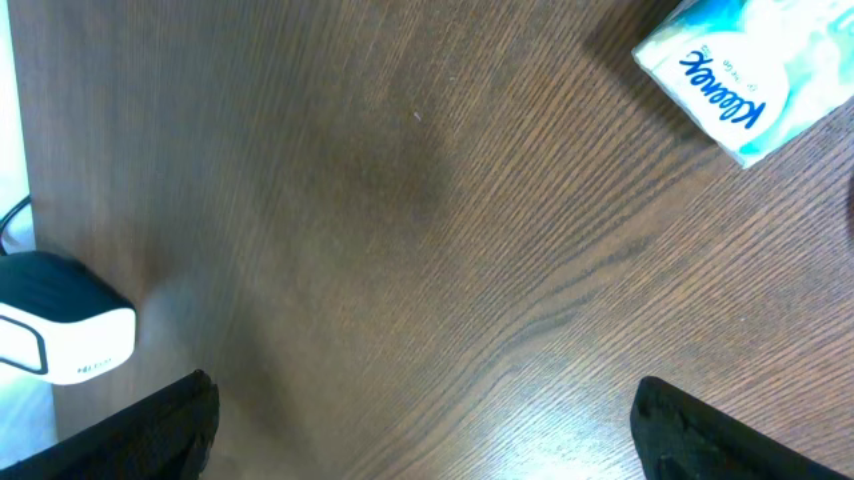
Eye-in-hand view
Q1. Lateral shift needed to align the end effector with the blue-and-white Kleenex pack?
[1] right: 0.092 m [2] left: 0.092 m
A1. 1

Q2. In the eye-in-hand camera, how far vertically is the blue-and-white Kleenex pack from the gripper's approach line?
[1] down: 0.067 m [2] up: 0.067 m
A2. 2

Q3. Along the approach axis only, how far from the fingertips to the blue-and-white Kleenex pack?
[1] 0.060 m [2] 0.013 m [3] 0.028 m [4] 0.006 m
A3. 1

